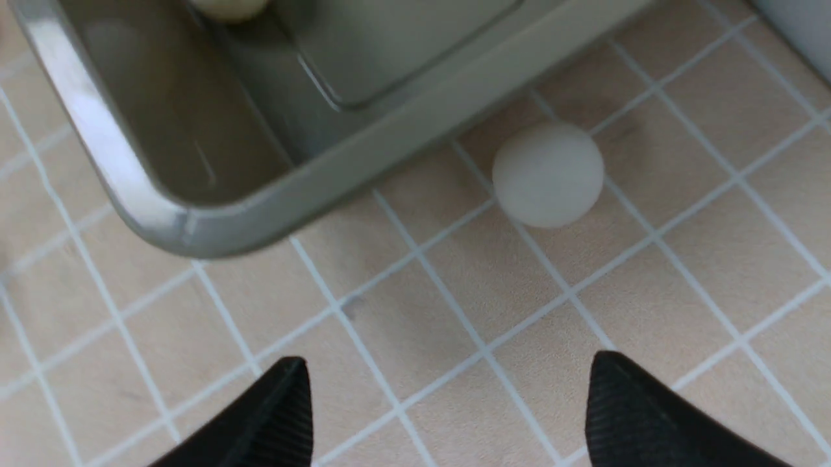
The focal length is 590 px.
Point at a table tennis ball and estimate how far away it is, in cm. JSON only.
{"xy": [549, 161], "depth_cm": 19.9}
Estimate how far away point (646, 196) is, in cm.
22.9
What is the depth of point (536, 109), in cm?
24.2
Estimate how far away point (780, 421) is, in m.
0.205
